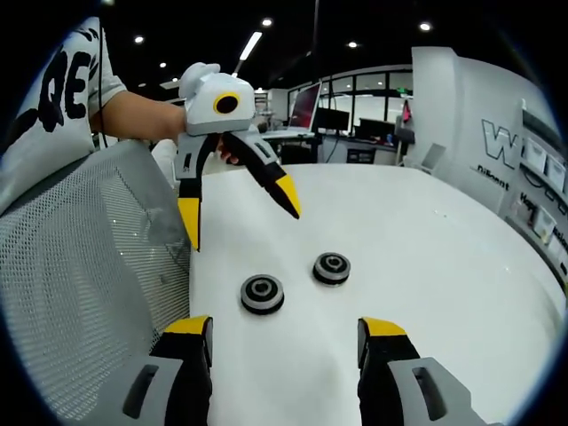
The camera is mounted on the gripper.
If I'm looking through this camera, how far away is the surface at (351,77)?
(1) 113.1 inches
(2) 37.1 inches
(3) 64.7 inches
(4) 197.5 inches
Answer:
(1)
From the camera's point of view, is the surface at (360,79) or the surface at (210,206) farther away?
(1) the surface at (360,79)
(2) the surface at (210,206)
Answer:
(1)
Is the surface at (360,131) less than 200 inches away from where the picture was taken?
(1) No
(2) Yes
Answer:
(2)
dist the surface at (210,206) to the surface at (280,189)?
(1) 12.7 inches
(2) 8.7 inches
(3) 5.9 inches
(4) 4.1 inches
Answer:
(2)
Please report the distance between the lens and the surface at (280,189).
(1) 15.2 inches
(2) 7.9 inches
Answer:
(2)
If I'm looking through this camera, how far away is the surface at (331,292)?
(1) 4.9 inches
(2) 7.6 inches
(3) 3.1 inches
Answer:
(2)
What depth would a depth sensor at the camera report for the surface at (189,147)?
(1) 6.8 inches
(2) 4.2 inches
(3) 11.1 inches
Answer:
(1)
